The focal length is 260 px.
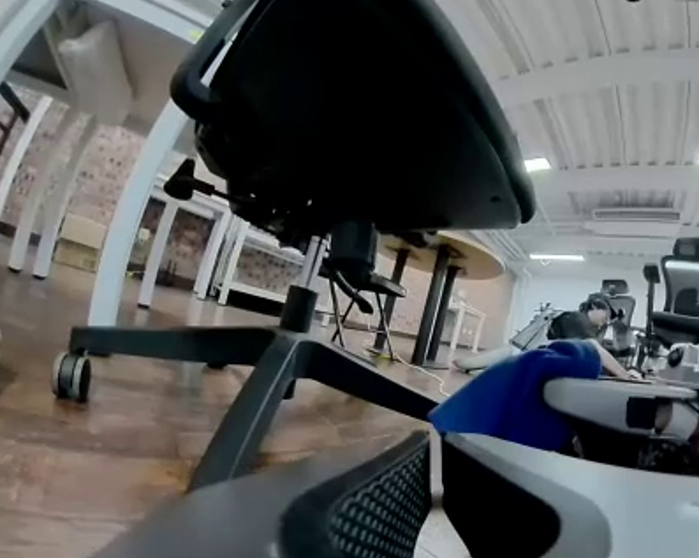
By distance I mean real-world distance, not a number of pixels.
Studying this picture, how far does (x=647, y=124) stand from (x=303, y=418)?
4.115m

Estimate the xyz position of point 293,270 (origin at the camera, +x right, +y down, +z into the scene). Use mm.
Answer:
(-622, -99, 3036)

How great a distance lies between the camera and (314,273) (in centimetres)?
45.2

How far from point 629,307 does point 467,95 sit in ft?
10.376

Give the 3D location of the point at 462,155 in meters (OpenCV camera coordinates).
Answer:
(0.119, -0.143, 0.268)

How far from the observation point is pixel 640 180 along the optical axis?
214.7 centimetres

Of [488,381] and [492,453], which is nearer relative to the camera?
[492,453]

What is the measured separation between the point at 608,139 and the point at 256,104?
406.3cm

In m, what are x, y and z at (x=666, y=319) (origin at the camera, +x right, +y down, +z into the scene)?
(1.401, 0.162, 0.636)

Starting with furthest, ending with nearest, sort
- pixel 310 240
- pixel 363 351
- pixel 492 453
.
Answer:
pixel 363 351
pixel 310 240
pixel 492 453

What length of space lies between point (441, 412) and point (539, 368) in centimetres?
7.8

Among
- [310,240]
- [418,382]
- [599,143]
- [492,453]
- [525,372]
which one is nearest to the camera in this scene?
[492,453]

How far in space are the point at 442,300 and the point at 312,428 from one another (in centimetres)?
154.7

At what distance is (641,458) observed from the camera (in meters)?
0.088

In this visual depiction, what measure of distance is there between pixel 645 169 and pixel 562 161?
1.217 metres

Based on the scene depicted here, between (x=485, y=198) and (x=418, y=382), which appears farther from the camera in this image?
(x=418, y=382)

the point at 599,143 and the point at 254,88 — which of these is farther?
the point at 599,143

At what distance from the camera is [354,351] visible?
1.515m

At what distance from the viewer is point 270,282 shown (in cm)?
291.2

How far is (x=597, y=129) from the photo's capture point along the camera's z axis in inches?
82.98

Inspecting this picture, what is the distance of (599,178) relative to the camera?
2597 mm

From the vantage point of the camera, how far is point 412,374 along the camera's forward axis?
115.3cm

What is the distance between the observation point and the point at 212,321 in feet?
4.345
